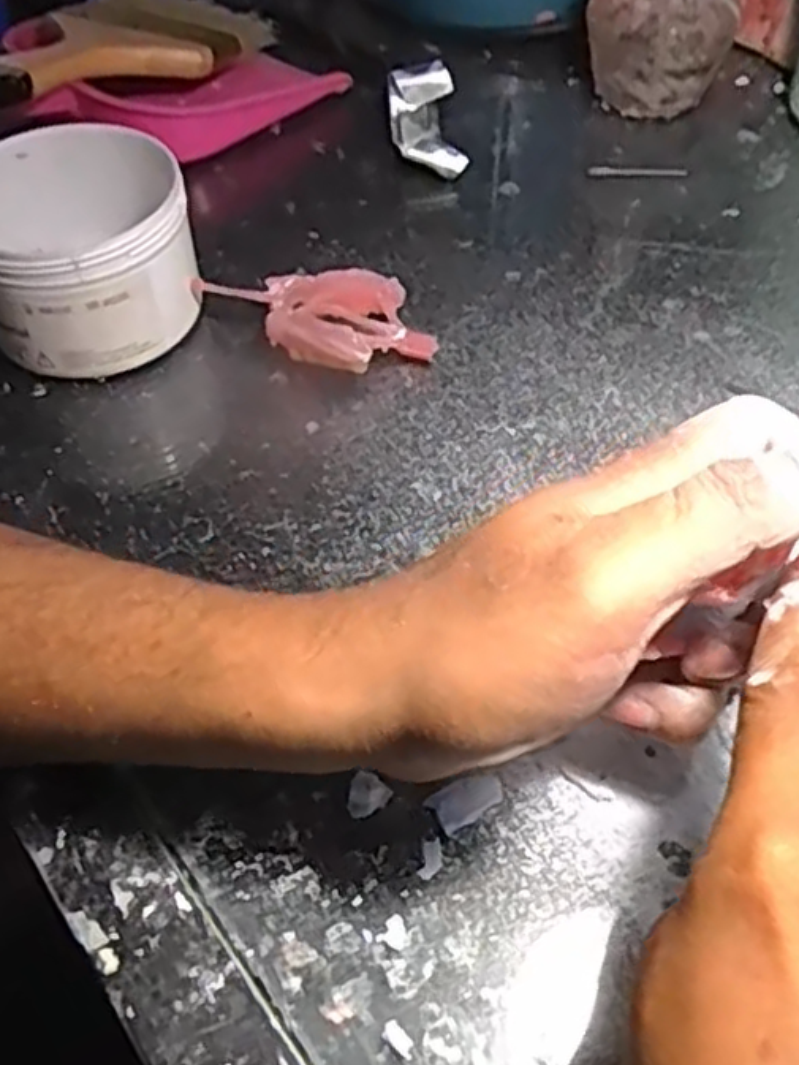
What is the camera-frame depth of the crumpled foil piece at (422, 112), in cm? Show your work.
Opposite edges: (424, 63), (448, 181)
Actual size parallel to the image plane: about 6.1 cm
Size in pixels = sqrt((448 - 424)^2 + (181 - 63)^2) = 120 px
Focal length: about 960 px
Depth = focal length * actual size / size in pixels = 960 * 6.1 / 120 = 48.8 cm
